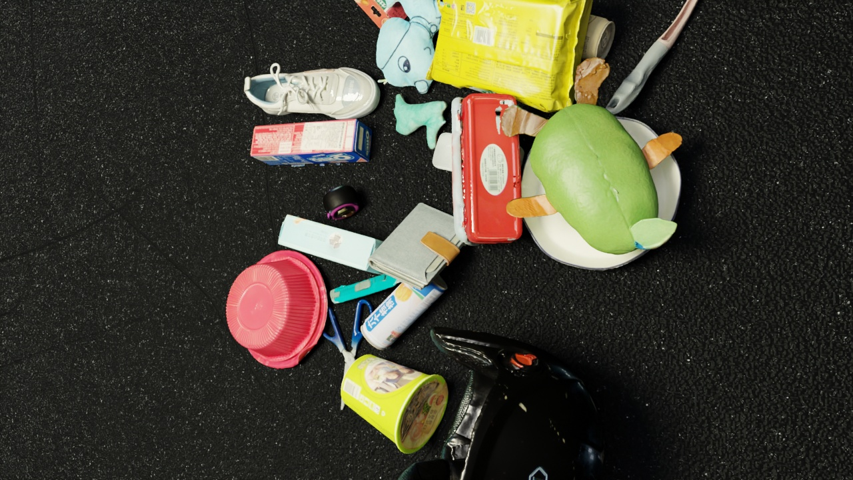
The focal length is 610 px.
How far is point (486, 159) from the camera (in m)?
0.793
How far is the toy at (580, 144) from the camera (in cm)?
74.5
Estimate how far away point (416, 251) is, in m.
0.851
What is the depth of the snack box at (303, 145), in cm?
101.0
